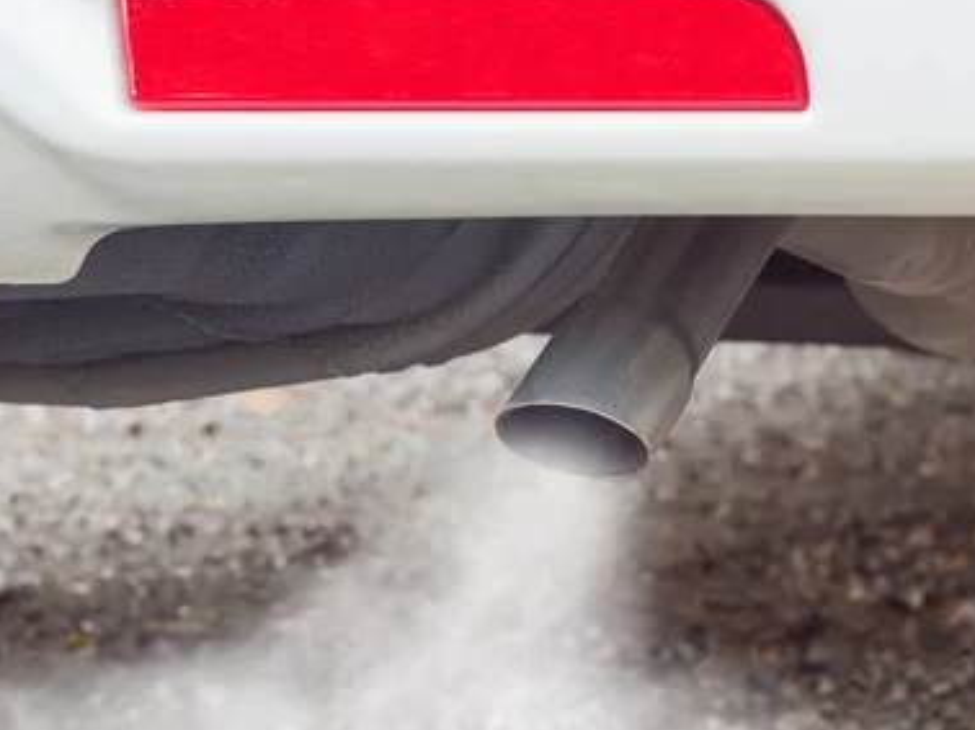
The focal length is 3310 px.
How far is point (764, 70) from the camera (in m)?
0.938
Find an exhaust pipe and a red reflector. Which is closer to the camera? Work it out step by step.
Exhaust pipe: at (635, 346), depth ≈ 110.9 cm
Red reflector: at (455, 45), depth ≈ 94.6 cm
Depths: 94.6 < 110.9
Closer: red reflector
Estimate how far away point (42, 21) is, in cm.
95.4
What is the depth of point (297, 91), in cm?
95.5
